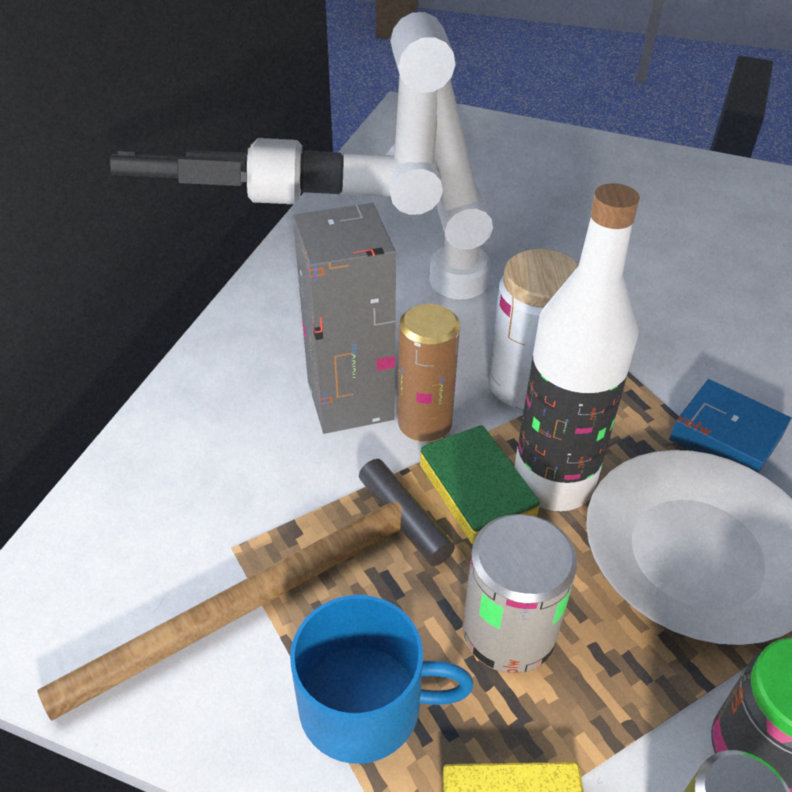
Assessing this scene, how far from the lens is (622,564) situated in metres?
0.712

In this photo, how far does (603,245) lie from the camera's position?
0.589 m

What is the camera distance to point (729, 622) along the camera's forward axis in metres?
0.675

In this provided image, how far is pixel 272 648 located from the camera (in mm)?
670

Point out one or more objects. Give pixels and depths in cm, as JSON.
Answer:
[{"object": "box", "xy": [729, 426], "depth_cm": 79.8}, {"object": "plate", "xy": [696, 545], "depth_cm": 73.5}]

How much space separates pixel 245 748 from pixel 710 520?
43.4 cm

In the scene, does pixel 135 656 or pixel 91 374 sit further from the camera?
pixel 91 374

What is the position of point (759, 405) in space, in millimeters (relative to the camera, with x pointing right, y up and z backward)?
(348, -9, -818)

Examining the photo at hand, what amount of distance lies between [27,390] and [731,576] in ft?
2.281

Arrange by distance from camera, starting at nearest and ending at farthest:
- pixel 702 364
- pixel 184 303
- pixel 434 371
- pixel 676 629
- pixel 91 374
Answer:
pixel 676 629 < pixel 434 371 < pixel 702 364 < pixel 91 374 < pixel 184 303

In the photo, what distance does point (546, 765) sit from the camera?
22.87 inches

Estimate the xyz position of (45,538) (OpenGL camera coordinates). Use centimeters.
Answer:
(-30.4, -12.4, -74.1)

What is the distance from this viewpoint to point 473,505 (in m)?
0.735

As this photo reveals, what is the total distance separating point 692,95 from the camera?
3363 mm

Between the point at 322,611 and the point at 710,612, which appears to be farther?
the point at 710,612

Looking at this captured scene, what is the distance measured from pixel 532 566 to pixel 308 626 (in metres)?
0.164

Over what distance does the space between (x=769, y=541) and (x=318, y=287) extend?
0.441 m

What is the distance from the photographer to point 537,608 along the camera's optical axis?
23.03 inches
